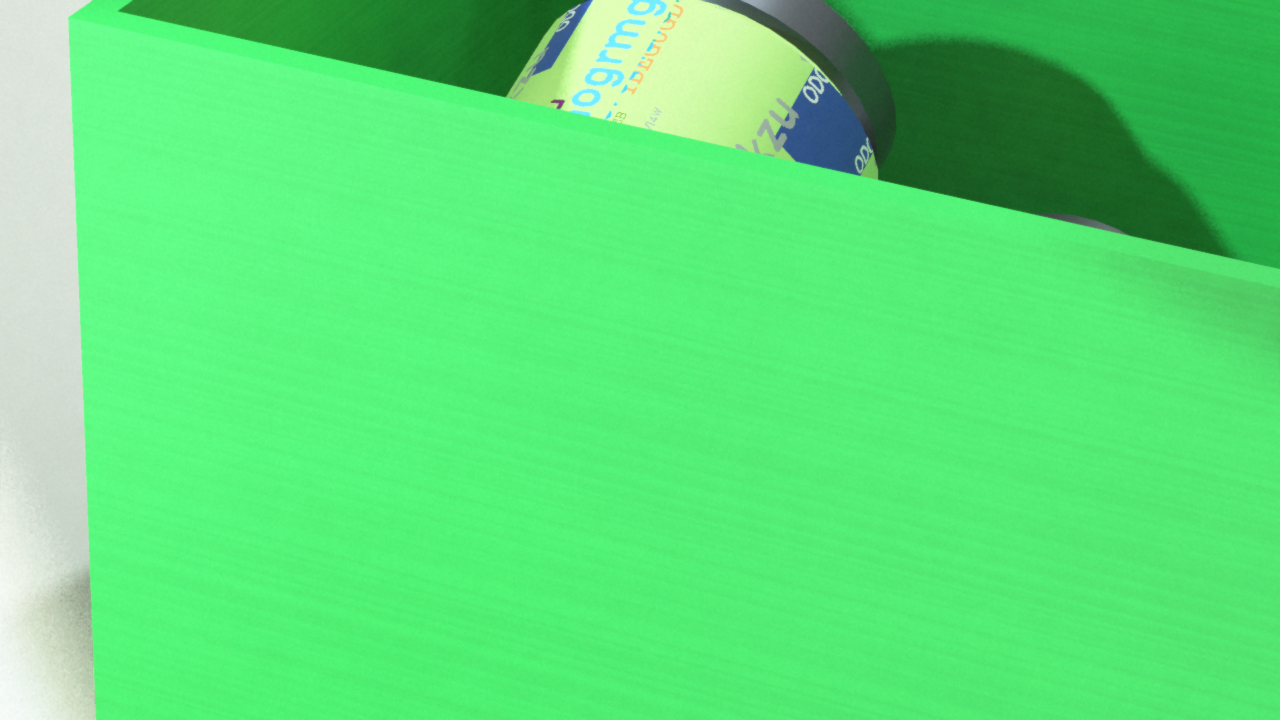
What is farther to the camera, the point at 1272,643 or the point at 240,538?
the point at 240,538

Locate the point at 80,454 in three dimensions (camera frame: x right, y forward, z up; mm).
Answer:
(-144, 1086, -24)

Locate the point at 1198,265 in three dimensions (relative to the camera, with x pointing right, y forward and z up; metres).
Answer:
(0.095, 0.716, 0.016)

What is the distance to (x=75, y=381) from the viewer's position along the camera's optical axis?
3.673 ft

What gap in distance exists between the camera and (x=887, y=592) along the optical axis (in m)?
0.771

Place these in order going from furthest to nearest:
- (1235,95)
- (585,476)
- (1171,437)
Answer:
1. (1235,95)
2. (585,476)
3. (1171,437)

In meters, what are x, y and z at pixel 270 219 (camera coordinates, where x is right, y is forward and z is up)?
(-0.069, 0.793, 0.026)

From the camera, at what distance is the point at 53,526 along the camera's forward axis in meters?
1.054

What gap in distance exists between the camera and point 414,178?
775mm

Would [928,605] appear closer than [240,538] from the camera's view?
Yes

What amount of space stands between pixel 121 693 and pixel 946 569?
192 millimetres

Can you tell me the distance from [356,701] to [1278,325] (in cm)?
21.8

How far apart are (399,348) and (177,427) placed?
0.057 metres

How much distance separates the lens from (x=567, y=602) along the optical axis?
80.3 cm

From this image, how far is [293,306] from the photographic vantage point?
0.800m

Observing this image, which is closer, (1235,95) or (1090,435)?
(1090,435)

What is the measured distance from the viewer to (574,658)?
31.82 inches

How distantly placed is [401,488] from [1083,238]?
0.155 m

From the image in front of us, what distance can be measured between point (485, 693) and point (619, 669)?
0.032 meters

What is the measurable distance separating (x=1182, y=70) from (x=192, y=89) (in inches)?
9.47

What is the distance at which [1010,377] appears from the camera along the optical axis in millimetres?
740

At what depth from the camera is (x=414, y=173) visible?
77.4 centimetres

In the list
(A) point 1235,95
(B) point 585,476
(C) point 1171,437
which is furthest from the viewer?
(A) point 1235,95
